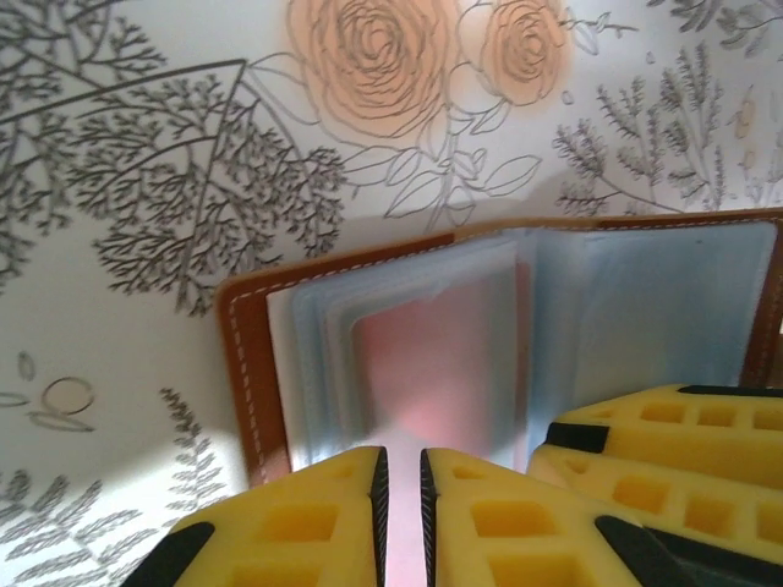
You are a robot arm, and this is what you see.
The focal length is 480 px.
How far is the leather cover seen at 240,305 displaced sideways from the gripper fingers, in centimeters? left: 3.2
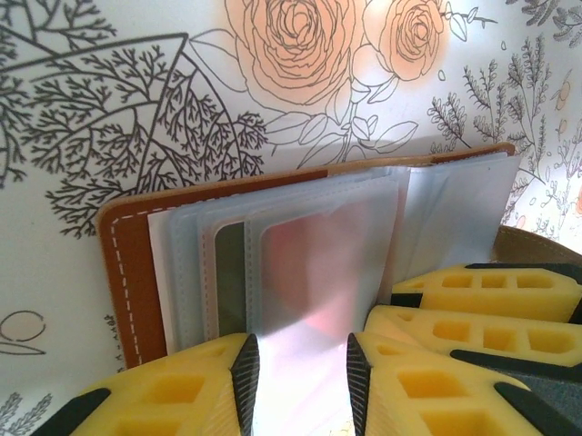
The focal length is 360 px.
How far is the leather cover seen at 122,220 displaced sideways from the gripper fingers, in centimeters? left: 3.7
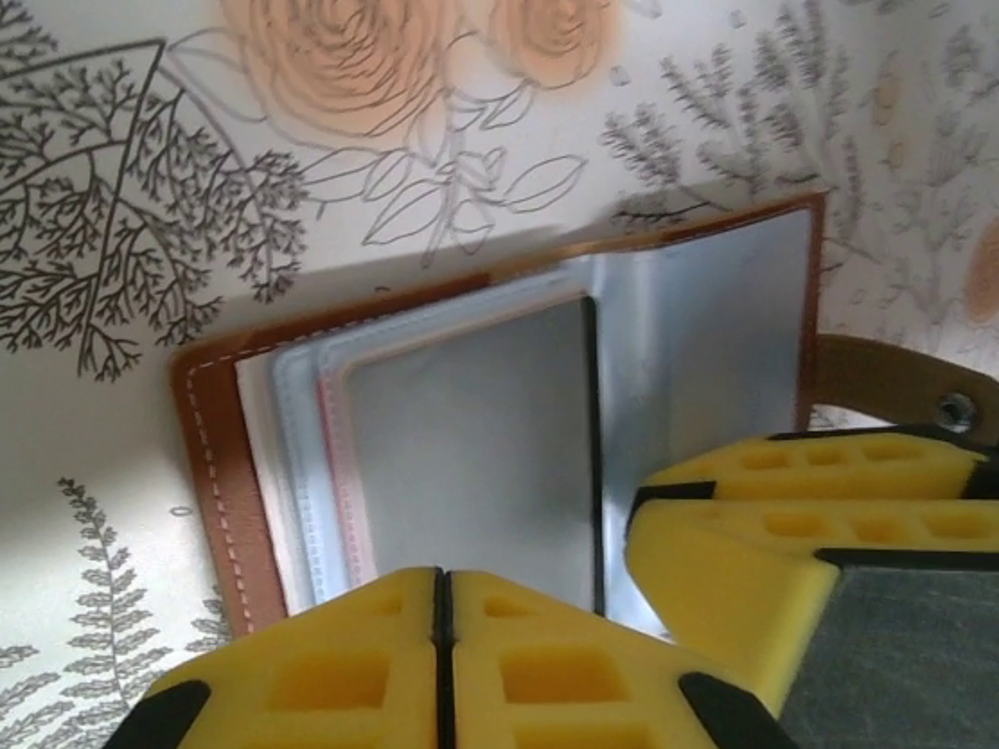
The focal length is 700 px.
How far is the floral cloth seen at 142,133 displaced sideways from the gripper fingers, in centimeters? left: 4.2
